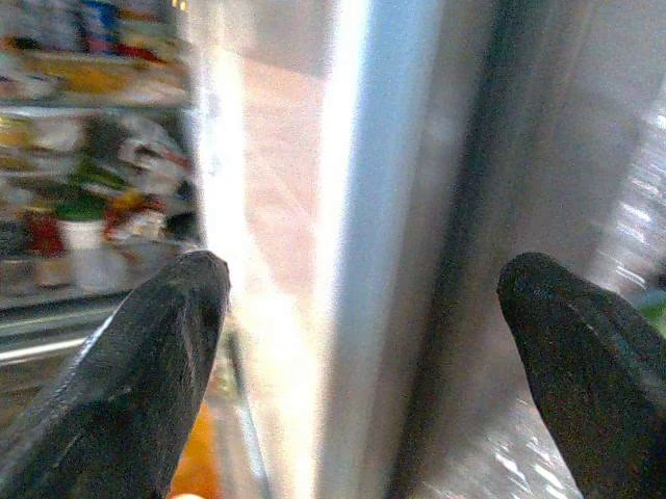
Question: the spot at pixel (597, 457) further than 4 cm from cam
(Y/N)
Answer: Y

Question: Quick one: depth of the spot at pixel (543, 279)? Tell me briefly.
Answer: It's about 8.3 cm away.

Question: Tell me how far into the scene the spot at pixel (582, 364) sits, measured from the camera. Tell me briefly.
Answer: Maybe 6.9 cm.

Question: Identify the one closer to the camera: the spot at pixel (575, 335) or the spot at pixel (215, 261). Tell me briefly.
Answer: The spot at pixel (575, 335) is closest.

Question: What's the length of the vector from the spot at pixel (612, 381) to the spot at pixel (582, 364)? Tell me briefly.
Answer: approx 0.7 cm

